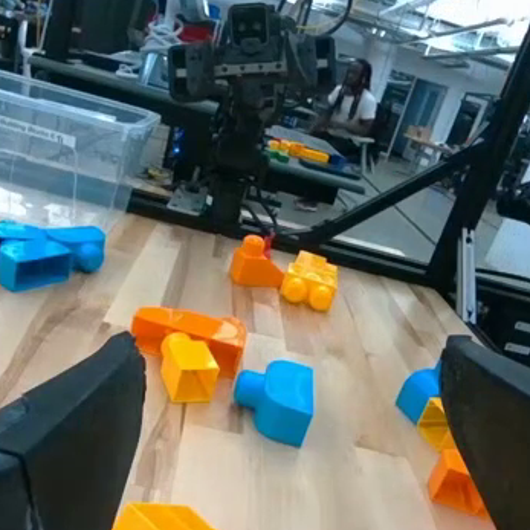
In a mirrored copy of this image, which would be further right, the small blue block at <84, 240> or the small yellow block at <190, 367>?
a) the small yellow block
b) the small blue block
b)
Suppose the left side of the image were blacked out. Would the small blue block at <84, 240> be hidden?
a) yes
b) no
a)
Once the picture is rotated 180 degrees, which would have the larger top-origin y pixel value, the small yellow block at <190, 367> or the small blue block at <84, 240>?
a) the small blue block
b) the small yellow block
a)
